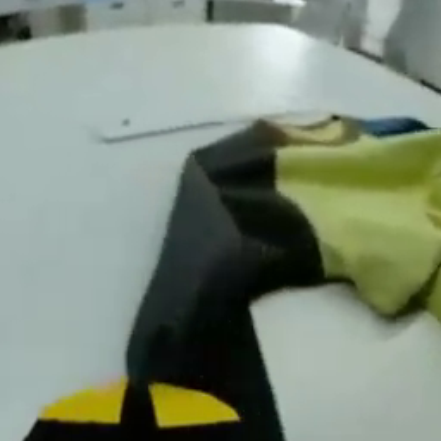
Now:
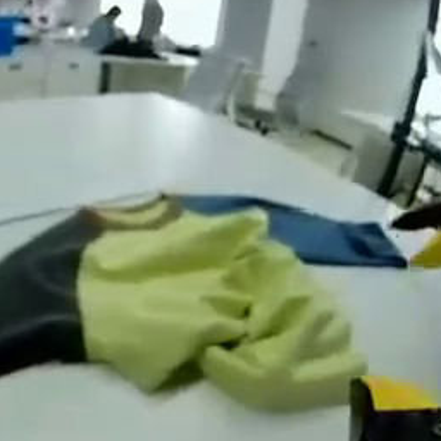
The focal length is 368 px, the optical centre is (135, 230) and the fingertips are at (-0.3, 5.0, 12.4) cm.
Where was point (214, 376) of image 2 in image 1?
[437, 304]
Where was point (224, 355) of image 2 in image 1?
out of view
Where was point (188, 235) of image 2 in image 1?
[387, 148]
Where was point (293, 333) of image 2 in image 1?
out of view
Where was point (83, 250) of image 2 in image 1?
[278, 165]
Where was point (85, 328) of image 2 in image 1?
[320, 242]
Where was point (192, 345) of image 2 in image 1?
[433, 260]
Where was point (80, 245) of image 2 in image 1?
[271, 160]
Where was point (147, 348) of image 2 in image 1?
[398, 260]
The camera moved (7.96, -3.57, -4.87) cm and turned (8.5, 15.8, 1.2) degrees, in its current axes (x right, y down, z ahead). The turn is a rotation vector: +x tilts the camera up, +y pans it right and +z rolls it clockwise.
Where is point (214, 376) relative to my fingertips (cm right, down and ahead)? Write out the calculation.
Same point in image 1: (437, 304)
Lens distortion: too large to triangulate
Depth by eye ≈ 24.1 cm
Right of the camera ≈ 5.6 cm
Down from the camera ≈ 10.3 cm
From the fingertips = (right, down, depth) - fingertips = (5.6, 10.3, 24.1) - (-0.3, 5.0, 12.4) = (5.9, 5.3, 11.7) cm
Is that point where the fingertips would close? no
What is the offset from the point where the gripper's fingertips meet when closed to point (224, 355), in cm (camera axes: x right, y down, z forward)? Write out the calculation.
Same point in image 1: out of view, so can't triangulate
Depth by eye ≈ 23.6 cm
Right of the camera ≈ 6.1 cm
Down from the camera ≈ 8.6 cm
From the fingertips = (right, down, depth) - fingertips = (6.1, 8.6, 23.6) - (-0.3, 5.0, 12.4) = (6.4, 3.6, 11.2) cm
Is that point where the fingertips would close? no
